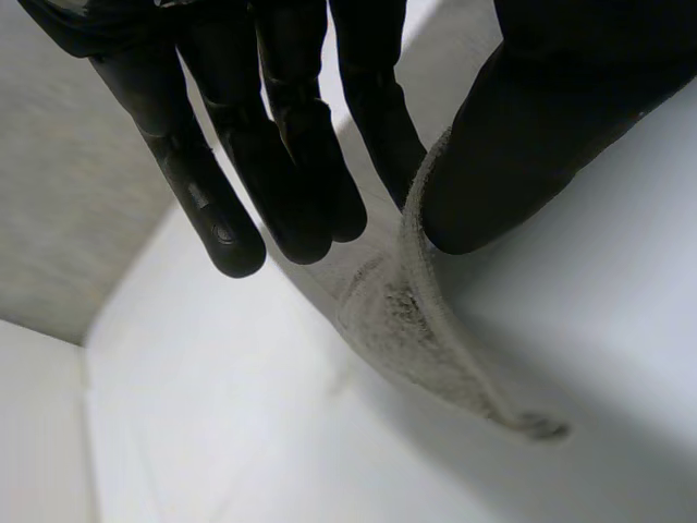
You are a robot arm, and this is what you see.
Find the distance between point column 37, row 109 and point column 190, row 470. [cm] 56.5 centimetres.
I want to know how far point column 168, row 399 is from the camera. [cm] 41.6 centimetres.
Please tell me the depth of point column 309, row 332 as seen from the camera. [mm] 326 millimetres.
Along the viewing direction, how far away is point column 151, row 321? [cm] 52.9 centimetres.
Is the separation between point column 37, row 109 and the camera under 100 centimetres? Yes.
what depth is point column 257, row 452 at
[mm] 304 millimetres.
